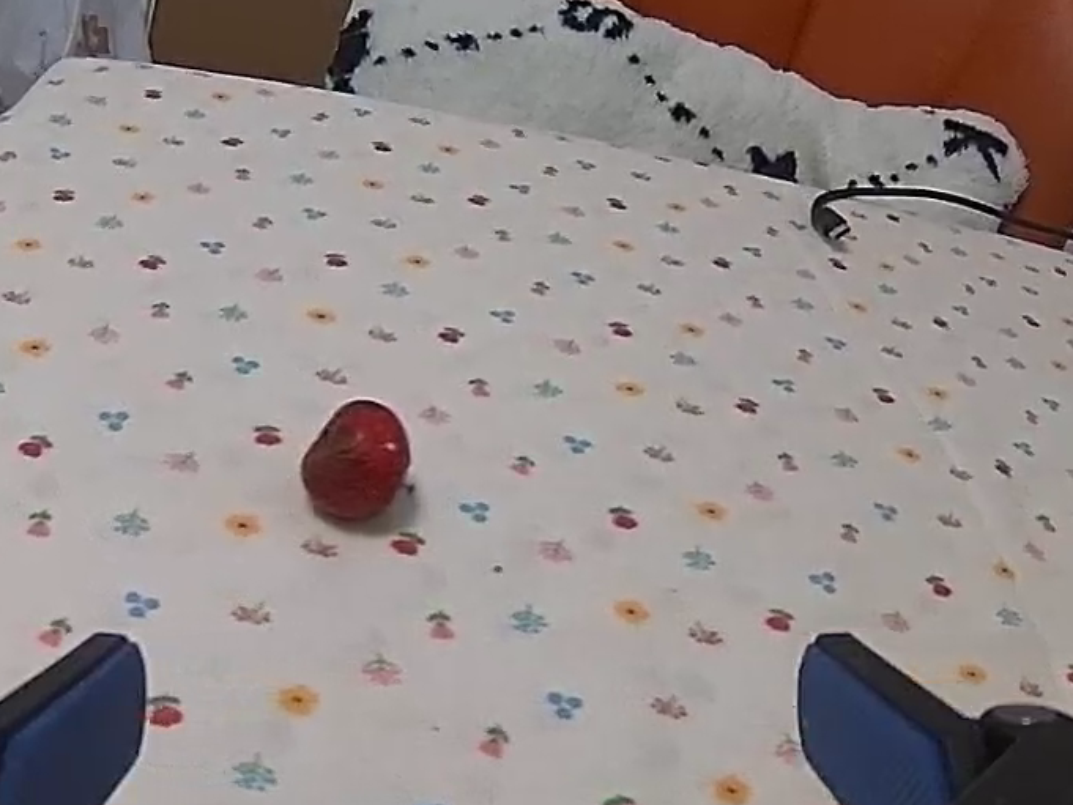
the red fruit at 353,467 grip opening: 2.1 cm
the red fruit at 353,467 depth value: 25.0 cm
